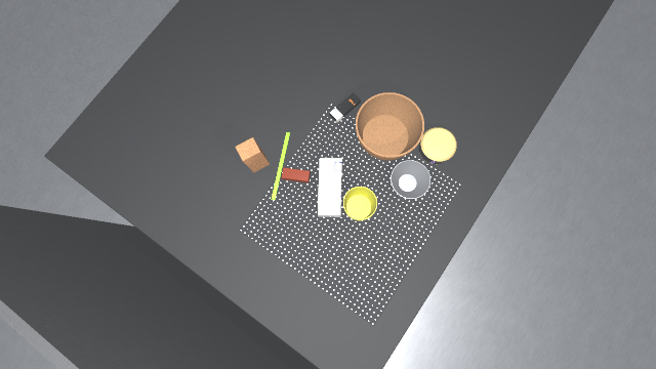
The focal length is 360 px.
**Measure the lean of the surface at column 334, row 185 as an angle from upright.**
90°.

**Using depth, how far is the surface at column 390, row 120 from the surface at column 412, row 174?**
15 cm.

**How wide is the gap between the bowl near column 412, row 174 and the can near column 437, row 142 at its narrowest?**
3 cm.

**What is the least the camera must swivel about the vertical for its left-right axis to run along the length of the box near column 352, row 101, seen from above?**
41°.

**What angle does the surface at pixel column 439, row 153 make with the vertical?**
89°.

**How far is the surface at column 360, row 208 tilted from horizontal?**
0°.

